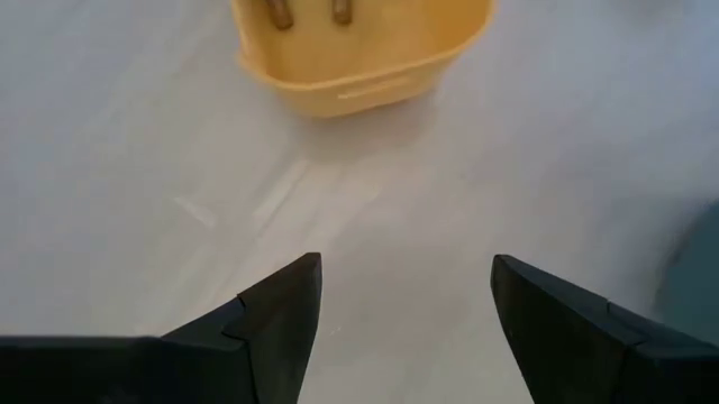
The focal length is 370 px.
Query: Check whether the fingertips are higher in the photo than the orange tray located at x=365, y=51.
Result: No.
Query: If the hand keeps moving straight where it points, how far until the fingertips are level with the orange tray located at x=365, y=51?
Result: About 11.3 cm, forward only.
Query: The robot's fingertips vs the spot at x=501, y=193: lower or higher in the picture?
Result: In the picture, the robot's fingertips appear lower than the spot at x=501, y=193.
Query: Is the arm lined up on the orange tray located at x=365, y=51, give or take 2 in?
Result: no
